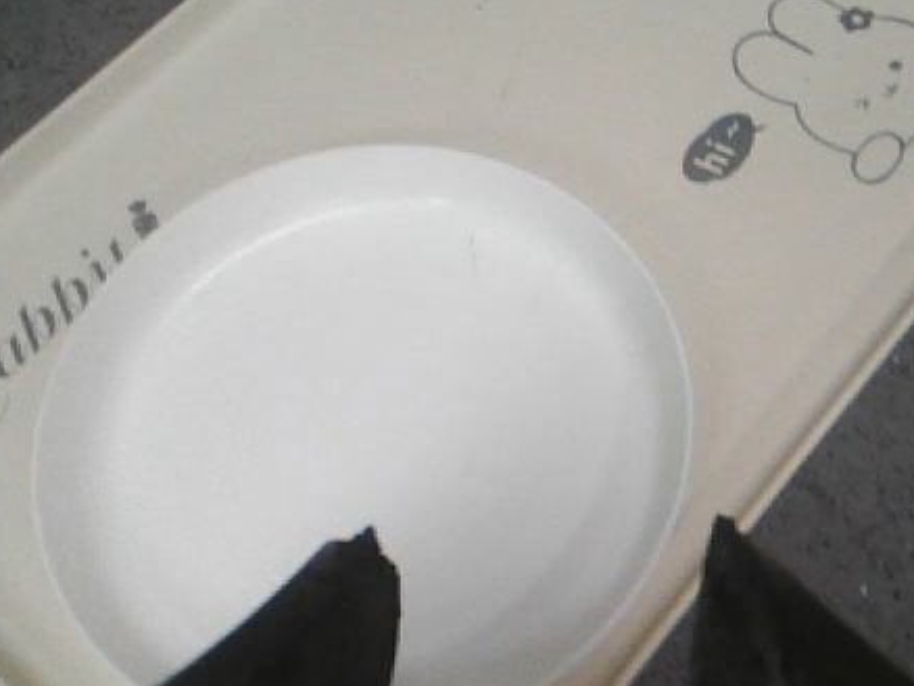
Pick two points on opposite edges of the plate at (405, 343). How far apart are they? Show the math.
True size ≈ 18.3 cm
Edges: (58, 361), (678, 507)
Apparent size = sqrt((678 - 58)^2 + (507 - 361)^2) = 637 px
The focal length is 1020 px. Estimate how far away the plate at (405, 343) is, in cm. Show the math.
Distance from the camera = focal length * true size / apparent size = 1020 * 18.3 / 637 = 29.3 cm
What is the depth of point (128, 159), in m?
0.35
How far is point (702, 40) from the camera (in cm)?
35.6
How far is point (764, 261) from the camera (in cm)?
32.0
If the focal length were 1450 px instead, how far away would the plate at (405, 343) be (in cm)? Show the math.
Distance from the camera = focal length * true size / apparent size = 1450 * 18.3 / 637 = 41.7 cm
